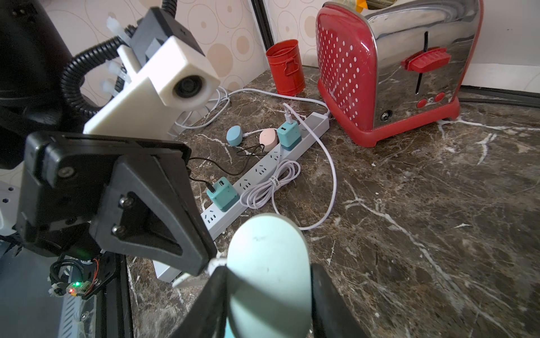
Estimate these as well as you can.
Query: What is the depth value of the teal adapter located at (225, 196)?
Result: 32.7 cm
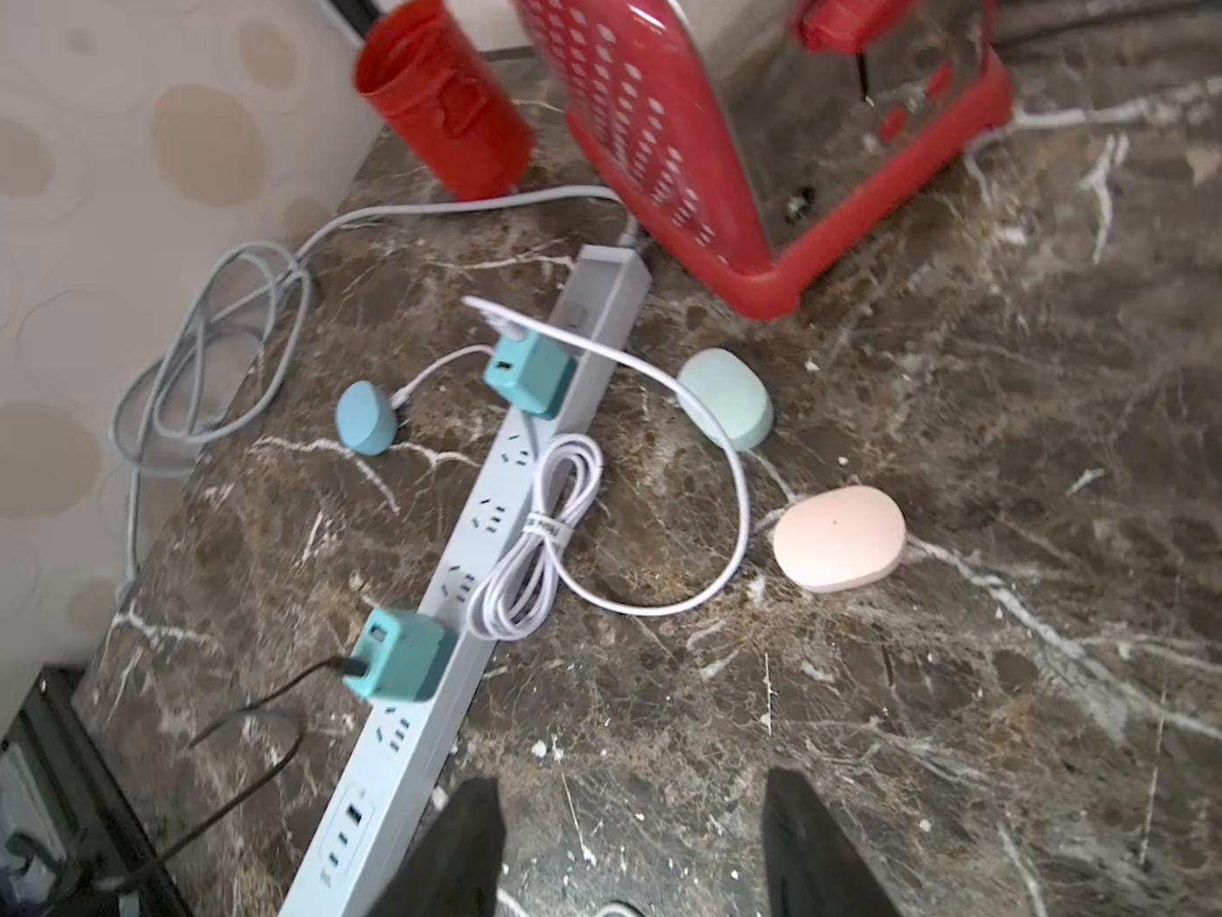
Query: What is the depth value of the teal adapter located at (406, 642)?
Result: 31.2 cm
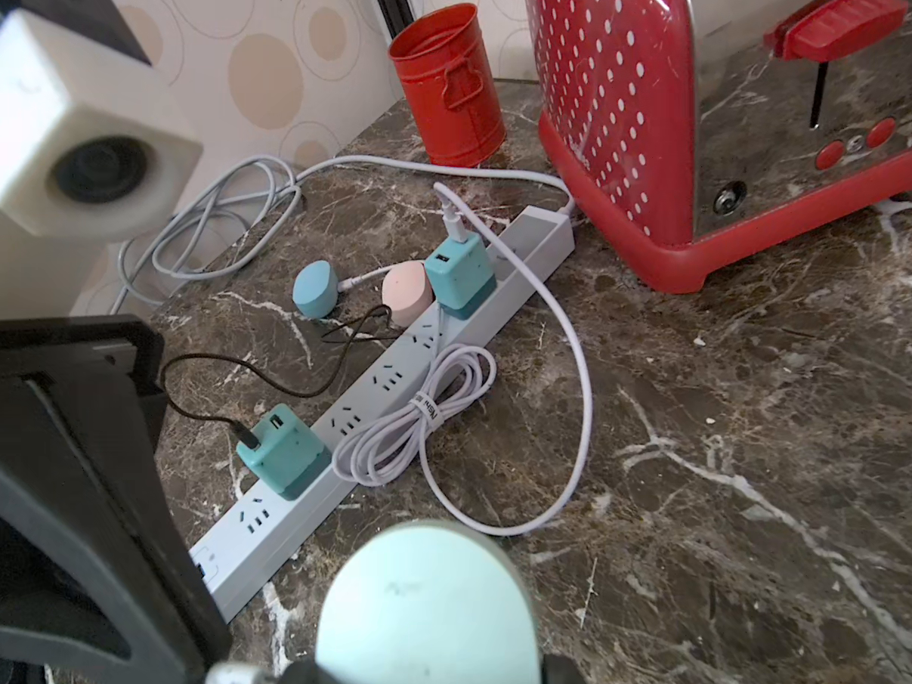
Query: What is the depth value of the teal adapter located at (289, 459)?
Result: 31.6 cm
